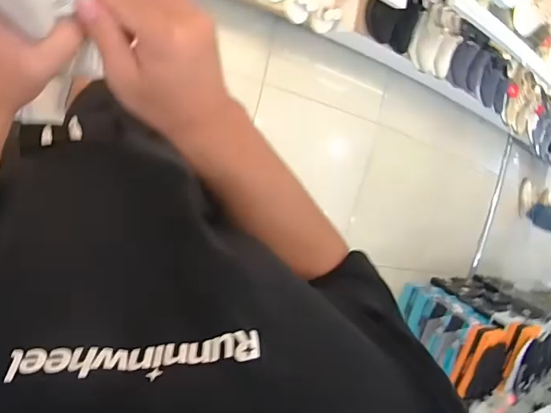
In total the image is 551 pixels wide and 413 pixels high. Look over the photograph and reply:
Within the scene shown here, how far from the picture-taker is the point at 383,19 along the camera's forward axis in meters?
1.510

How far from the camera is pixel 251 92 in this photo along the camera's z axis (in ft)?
5.795

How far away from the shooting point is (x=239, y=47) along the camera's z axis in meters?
1.628

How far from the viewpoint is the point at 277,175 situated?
0.393m

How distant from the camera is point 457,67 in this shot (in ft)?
5.830

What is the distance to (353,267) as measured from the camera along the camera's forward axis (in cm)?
46.0

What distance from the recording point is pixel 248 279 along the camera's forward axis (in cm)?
27.6
